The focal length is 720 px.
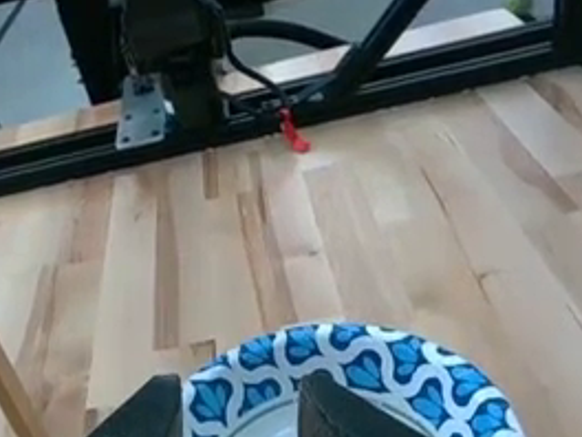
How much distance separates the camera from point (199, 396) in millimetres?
381

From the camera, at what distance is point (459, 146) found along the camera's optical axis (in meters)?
0.64

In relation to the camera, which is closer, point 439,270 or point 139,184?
point 439,270

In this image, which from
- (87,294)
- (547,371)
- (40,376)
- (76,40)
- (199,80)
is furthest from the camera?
(76,40)

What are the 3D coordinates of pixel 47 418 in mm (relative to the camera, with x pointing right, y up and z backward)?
(-156, -128, -435)

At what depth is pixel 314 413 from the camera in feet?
0.31

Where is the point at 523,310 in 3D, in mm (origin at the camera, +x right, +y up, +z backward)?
(140, -57, -461)

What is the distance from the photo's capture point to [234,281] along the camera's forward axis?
528 millimetres

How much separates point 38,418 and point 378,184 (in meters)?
0.34

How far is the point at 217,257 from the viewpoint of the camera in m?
0.56

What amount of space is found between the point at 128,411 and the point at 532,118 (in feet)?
2.06

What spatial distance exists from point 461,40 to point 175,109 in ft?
0.99

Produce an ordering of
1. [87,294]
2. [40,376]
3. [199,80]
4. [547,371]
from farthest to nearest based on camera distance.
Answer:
1. [199,80]
2. [87,294]
3. [40,376]
4. [547,371]

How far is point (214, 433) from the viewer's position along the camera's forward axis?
15.05 inches

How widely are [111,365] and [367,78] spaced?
0.40 m

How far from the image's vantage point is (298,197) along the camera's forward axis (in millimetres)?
613

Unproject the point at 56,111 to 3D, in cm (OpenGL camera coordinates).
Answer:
(-95.2, 43.6, -283.3)

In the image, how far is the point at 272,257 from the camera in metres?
0.55

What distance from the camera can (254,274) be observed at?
0.53 meters

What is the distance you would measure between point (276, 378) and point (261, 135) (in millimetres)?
361

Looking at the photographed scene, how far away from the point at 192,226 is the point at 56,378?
18.6 centimetres

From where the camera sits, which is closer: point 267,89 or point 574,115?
point 574,115

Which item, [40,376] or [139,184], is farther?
[139,184]
